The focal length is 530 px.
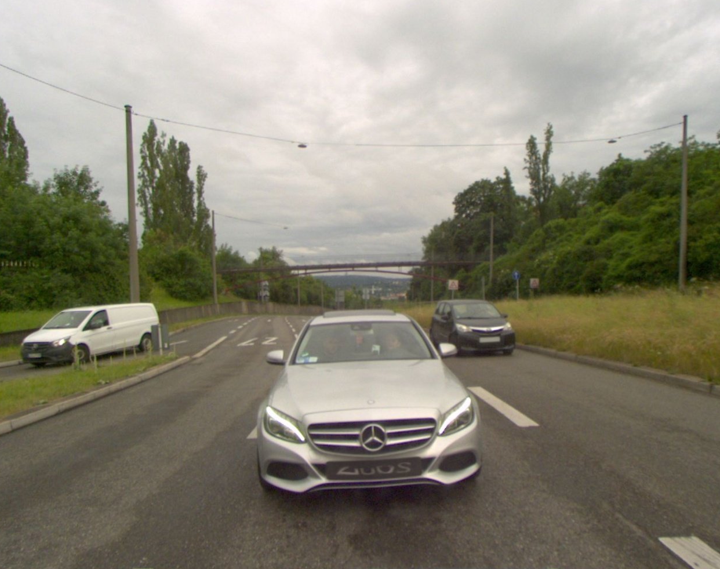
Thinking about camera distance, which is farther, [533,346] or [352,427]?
[533,346]

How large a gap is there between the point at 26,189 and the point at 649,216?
147 feet

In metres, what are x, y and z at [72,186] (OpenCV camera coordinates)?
(-18.30, -6.18, 34.66)

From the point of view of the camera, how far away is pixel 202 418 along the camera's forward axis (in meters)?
7.95

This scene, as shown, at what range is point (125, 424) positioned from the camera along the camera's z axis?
7.77 meters

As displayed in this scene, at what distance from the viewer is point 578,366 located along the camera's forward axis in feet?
39.3

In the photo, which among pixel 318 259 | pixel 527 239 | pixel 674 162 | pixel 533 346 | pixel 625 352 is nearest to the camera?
pixel 625 352

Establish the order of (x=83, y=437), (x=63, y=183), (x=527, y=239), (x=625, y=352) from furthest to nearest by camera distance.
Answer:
(x=527, y=239), (x=63, y=183), (x=625, y=352), (x=83, y=437)

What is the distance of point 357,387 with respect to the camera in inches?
184

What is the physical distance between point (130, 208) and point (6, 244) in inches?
273

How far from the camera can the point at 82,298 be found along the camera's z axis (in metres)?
31.0

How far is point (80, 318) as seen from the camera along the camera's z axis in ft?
62.6

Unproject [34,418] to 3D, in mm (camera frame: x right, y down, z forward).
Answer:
(-4782, 1978, 7850)

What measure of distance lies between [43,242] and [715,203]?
44.2 m

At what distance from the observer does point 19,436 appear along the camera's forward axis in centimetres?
715

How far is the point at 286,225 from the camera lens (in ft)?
199

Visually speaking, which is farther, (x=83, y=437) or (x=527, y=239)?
(x=527, y=239)

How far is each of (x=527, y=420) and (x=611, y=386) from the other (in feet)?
10.7

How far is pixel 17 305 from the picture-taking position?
2778cm

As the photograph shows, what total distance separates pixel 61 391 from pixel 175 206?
6752 cm

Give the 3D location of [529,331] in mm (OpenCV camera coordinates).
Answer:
(5123, 1447, 15626)

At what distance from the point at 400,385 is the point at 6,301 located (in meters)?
29.1

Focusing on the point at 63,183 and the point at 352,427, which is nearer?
the point at 352,427
